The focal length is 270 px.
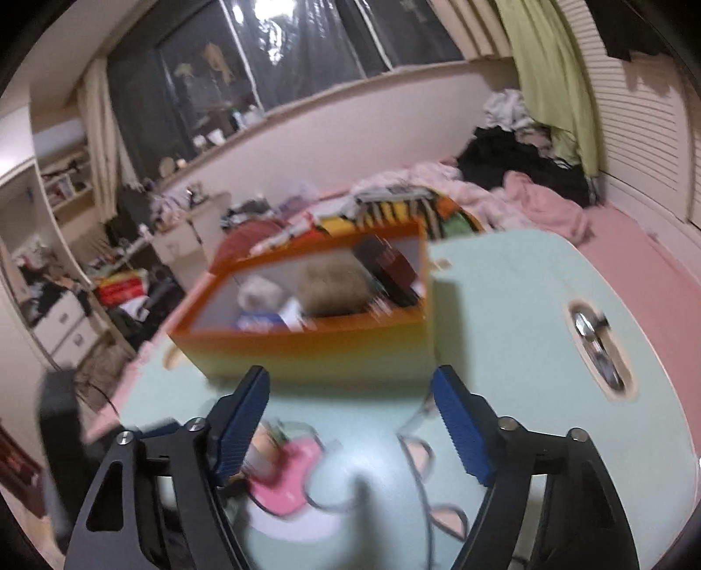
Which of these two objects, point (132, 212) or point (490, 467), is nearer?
point (490, 467)

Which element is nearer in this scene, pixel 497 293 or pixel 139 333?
pixel 497 293

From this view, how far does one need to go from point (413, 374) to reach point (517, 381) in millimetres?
76

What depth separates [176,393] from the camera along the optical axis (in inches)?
9.81

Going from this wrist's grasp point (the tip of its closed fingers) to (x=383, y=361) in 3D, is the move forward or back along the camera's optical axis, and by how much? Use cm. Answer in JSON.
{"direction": "forward", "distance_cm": 4.6}

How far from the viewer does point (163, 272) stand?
5.062 ft

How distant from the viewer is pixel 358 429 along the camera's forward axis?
168mm

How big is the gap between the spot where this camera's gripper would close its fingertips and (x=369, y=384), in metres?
0.074

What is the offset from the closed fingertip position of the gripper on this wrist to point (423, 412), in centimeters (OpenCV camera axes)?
(4.7, 3.9, 3.4)

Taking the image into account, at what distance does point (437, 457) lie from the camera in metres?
0.135

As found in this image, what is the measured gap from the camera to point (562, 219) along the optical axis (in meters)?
0.511

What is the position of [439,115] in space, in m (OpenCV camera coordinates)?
(0.453, -0.921, 1.086)

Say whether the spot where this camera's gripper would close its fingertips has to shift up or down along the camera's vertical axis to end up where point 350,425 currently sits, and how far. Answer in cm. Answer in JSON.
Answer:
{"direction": "down", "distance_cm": 5.2}

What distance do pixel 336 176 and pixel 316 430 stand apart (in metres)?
1.433

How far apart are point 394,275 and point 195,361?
21.2cm

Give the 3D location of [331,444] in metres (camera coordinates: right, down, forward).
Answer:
(-0.013, 0.100, 0.164)

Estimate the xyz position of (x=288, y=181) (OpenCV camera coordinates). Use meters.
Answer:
(-0.356, -0.674, 1.436)

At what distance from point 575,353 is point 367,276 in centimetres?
17.6

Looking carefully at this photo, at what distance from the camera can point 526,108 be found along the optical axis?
0.738m

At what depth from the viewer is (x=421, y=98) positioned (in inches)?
41.37

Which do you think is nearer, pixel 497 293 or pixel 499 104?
pixel 497 293

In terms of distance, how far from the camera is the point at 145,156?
58.29 inches

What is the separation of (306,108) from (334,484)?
1.538 m

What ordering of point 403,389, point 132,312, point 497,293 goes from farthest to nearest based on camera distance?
point 132,312, point 497,293, point 403,389

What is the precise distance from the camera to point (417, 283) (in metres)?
0.215

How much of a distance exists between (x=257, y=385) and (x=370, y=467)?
3.92 inches

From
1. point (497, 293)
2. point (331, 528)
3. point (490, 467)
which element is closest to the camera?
point (490, 467)
